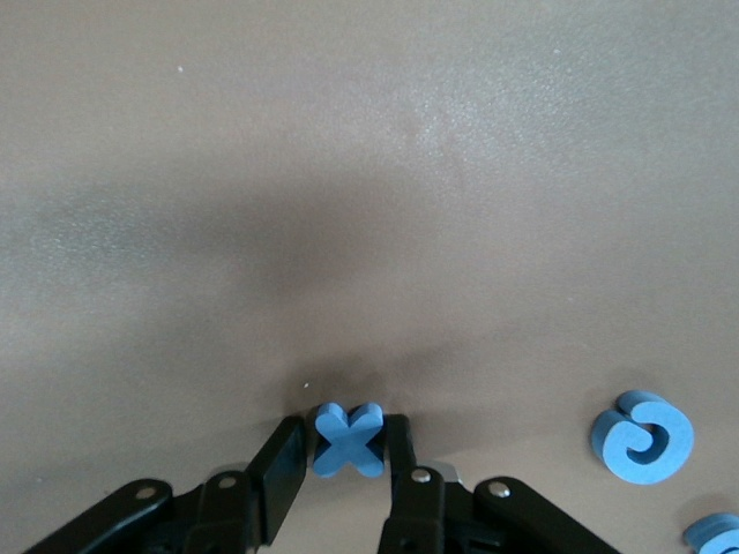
Depth reading at the point at <509, 386>? -> 0.155 m.
Give the depth of the point at <492, 278> relative to the camera. -> 0.146 m.
What's the straight distance from the point at <492, 278> over to the point at <482, 109>? -> 0.053 m.
Roughly how far is the point at <493, 268> from the point at <68, 507> in the actual scene? -> 0.172 m.
How far off is the point at <38, 425> from the point at <101, 144>? -> 0.098 m.
Compute the depth of the point at <38, 425> in camera coordinates. -> 0.152 m.
what depth is the point at <493, 268> at -> 0.146 m.
In this picture, how far from the camera is the point at <101, 144>? -> 0.133 m.
